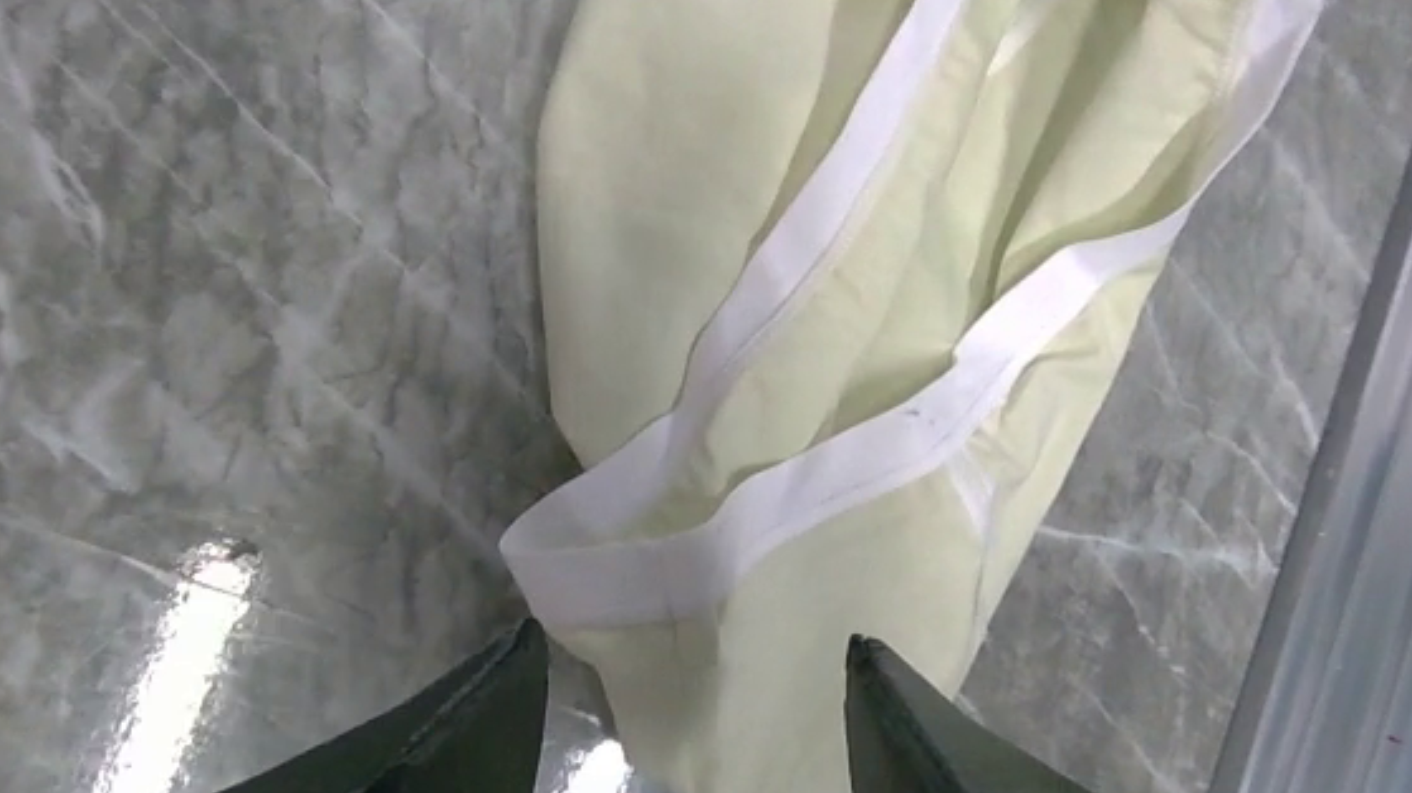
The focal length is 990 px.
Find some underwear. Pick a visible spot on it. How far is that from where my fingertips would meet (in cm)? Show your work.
Where the fingertips would meet: pixel (694, 657), depth ≈ 14.9 cm
Underwear: pixel (791, 304), depth ≈ 20.9 cm
Ahead = object depth - fingertip depth = 20.9 - 14.9 = 6.0 cm
Right of the fingertips ≈ 1.8 cm
Down from the fingertips ≈ -6.7 cm
Total distance = sqrt(ahead^2 + right^2 + down^2) = sqrt(6.0^2 + 1.8^2 + (-6.7)^2) = 9.2 cm
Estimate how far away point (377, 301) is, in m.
0.204
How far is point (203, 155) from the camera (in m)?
0.193
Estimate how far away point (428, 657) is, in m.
0.209
